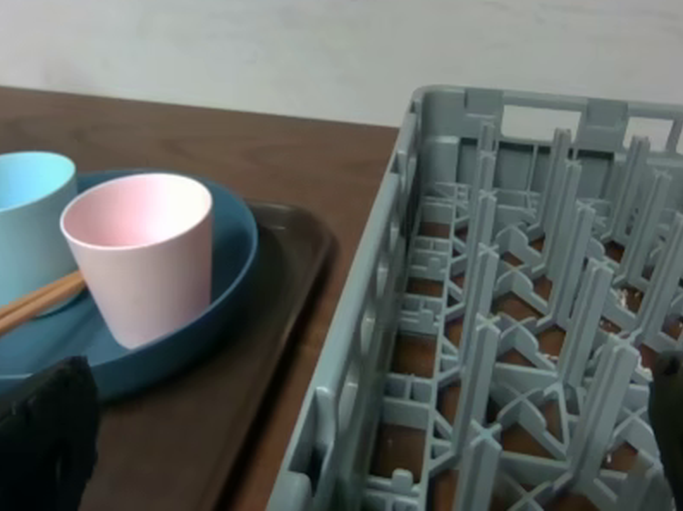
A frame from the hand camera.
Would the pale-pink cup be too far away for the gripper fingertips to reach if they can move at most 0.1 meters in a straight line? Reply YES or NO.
YES
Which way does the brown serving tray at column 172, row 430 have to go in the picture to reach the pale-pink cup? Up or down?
up
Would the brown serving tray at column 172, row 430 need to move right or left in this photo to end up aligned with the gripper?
right
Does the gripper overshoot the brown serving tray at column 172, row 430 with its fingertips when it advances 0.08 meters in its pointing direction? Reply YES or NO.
NO
